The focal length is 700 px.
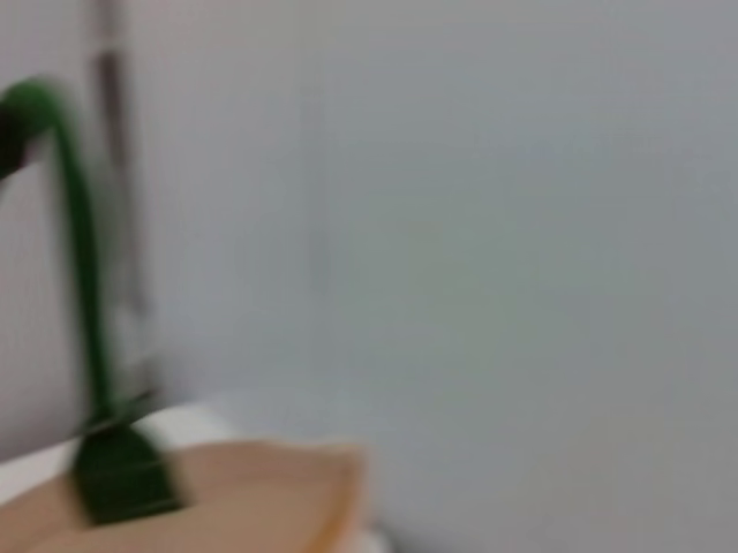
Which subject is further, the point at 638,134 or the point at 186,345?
the point at 186,345

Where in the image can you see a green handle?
(81, 289)

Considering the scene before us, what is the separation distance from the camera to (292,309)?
2.033ft

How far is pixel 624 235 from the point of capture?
355 millimetres

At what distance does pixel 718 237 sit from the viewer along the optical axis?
0.322 m

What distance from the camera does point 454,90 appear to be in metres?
0.425

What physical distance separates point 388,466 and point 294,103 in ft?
0.977

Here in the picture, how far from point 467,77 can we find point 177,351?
0.533 m

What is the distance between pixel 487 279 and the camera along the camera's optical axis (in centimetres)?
43.2

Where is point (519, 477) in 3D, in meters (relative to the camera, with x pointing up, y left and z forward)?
(-0.127, -0.091, 0.447)

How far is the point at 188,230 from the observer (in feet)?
2.402

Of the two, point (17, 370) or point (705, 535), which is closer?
point (705, 535)

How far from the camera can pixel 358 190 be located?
20.43 inches

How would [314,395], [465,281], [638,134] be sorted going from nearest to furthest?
[638,134] < [465,281] < [314,395]

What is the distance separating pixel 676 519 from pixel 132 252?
659 millimetres

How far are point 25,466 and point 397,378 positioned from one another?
0.437 m

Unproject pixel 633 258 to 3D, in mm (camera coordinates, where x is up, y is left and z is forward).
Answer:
(10, -130, 355)

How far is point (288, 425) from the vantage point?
0.666m
